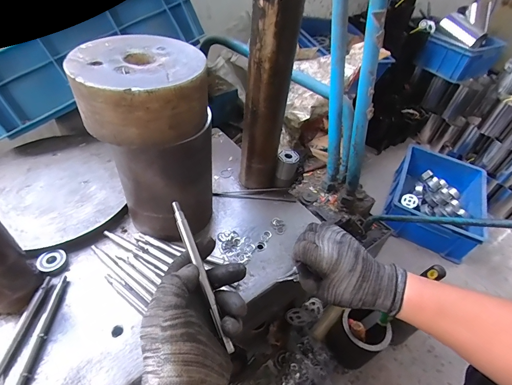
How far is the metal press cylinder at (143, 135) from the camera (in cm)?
42.4
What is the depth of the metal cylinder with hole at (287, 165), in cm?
56.0
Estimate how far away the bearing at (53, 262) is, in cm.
42.6
